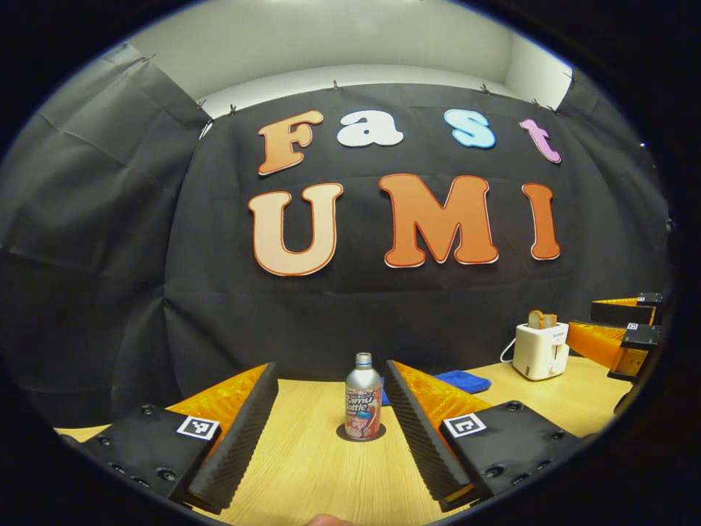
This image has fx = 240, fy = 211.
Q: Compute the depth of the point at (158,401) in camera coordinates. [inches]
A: 18.1
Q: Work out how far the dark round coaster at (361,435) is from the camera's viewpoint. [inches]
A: 12.1
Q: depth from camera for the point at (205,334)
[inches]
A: 25.8
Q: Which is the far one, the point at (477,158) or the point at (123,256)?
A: point at (477,158)
